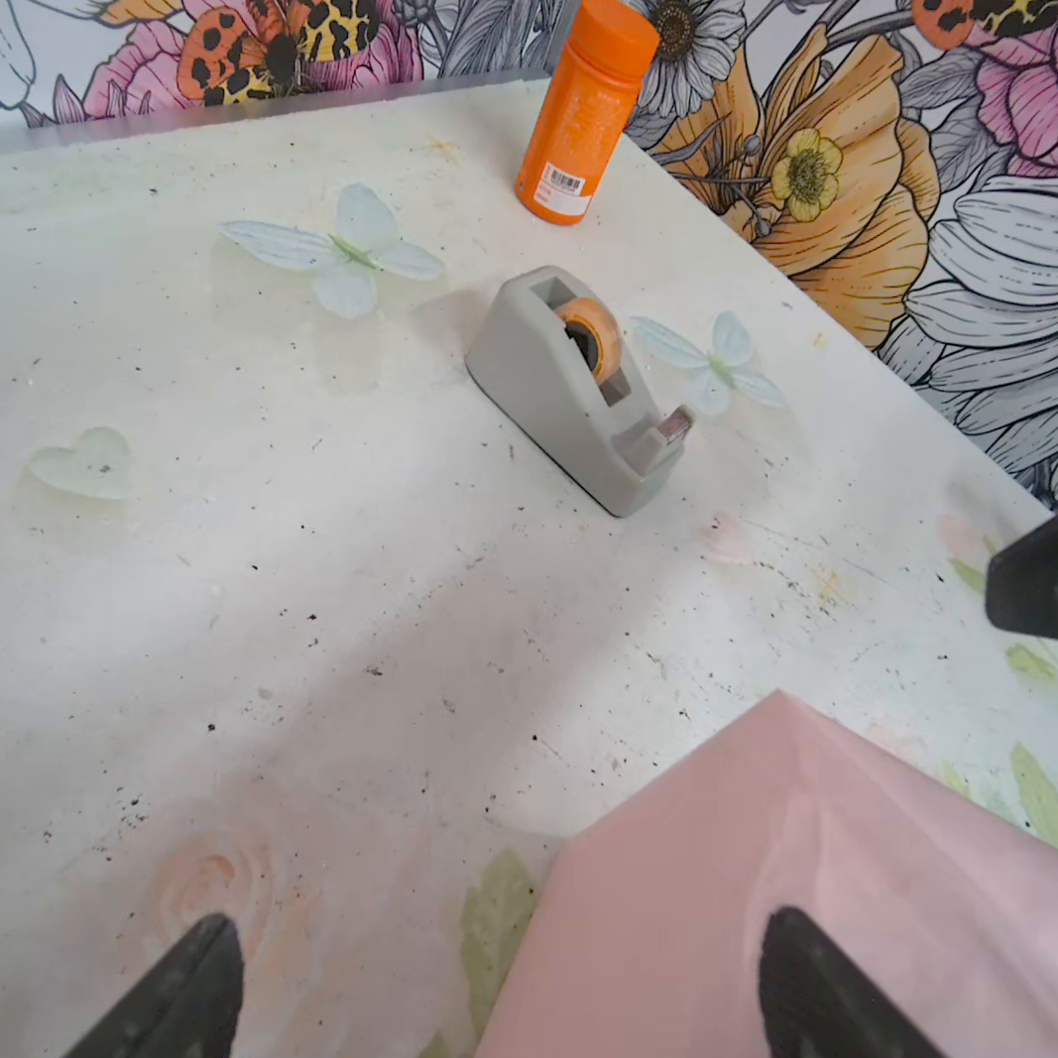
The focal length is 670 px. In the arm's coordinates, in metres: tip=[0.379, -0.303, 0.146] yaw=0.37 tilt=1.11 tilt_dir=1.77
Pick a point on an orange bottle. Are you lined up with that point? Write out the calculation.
Orange bottle: pixel (585, 130)
Spot straight below the gripper: (357, 1024)
Gap right in the picture ≈ 0.080 m
Gap up in the picture ≈ 0.436 m
Picture right, in the arm's axes = (cos(yaw), sin(yaw)) = (cos(0.37), sin(0.37)) = (0.932, 0.362)
Picture up, in the arm's axes = (-sin(yaw), cos(yaw)) = (-0.362, 0.932)
Move = gap right * picture right + gap up * picture up = 0.080 * (0.932, 0.362) + 0.436 * (-0.362, 0.932) = (-0.083, 0.435) m
New position = tip + move = (0.379, -0.303) + (-0.083, 0.435) = (0.296, 0.132) m
Length of the move = sqrt((-0.083)^2 + 0.435^2) = 0.443 m
Lined up (within 0.02 m)? 0.443 >= 0.02, so no
